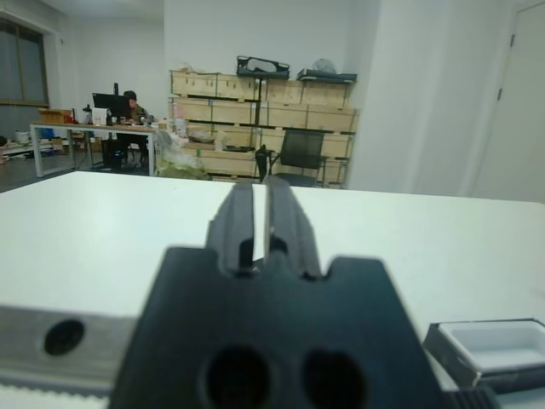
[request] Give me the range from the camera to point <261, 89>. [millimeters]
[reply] Point <261, 89> sits about 2929 mm away.
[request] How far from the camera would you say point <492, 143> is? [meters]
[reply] Estimated at 2.204 m.
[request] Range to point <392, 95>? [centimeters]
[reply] That's 239.7 cm.
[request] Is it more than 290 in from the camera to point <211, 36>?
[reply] No
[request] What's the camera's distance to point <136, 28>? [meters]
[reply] Looks like 3.784 m.
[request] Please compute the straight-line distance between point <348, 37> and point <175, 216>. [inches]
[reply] I get 132.8 in.
